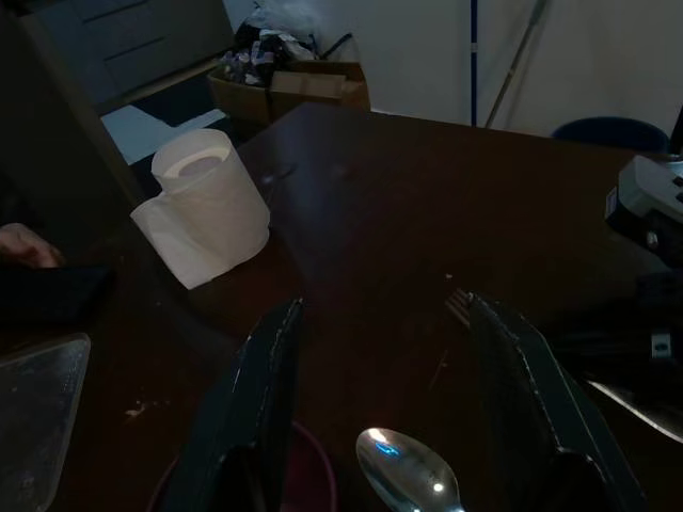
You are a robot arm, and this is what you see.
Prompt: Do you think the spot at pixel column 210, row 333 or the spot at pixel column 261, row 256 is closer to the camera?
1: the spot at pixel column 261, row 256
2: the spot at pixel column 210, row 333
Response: 2: the spot at pixel column 210, row 333

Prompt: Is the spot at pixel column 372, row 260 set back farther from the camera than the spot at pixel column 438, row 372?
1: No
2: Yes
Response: 2: Yes

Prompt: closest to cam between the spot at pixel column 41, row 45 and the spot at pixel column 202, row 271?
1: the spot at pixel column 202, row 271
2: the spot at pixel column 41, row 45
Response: 1: the spot at pixel column 202, row 271

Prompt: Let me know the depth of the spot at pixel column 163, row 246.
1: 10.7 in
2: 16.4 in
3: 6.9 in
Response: 2: 16.4 in

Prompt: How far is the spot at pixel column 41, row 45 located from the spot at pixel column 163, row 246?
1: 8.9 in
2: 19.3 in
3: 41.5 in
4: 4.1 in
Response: 3: 41.5 in

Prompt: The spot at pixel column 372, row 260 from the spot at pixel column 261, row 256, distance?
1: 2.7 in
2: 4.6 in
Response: 2: 4.6 in

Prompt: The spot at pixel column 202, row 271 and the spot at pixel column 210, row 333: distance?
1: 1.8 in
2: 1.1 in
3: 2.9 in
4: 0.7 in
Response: 3: 2.9 in

